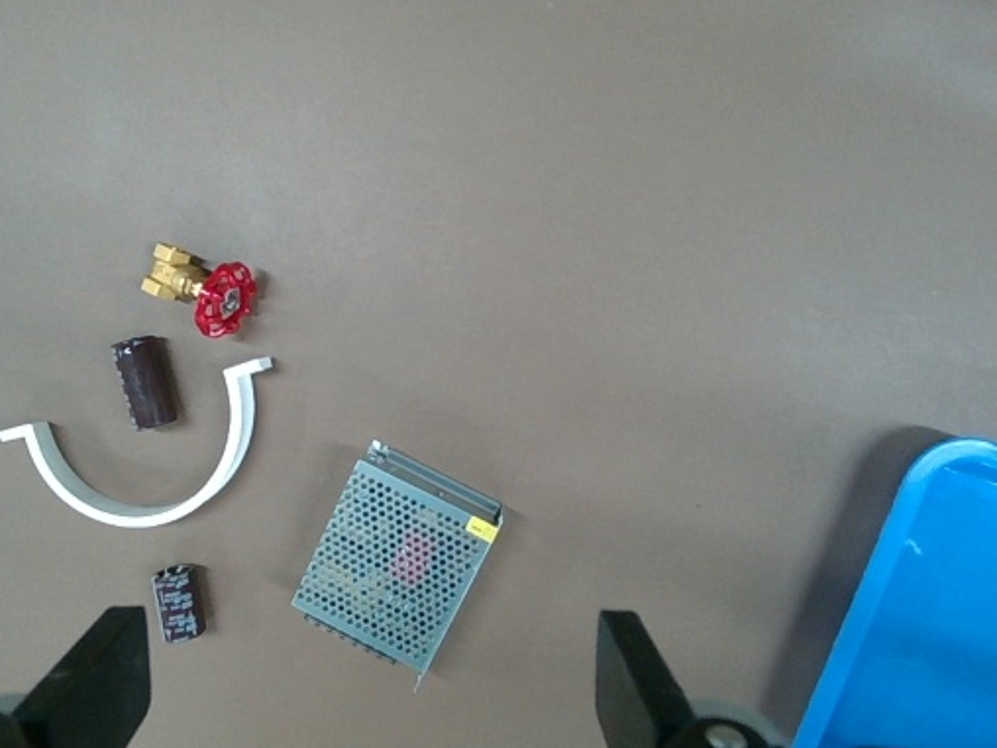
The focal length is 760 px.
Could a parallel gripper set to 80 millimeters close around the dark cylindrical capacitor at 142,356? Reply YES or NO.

YES

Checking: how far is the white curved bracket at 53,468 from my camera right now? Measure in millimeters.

Depth: 530 millimeters.

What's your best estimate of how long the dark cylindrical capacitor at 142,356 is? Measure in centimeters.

My estimate is 6 centimeters.

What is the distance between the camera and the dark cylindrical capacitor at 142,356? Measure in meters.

0.51 meters or so.

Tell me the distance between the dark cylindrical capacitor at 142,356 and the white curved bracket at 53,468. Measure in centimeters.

I get 11 centimeters.

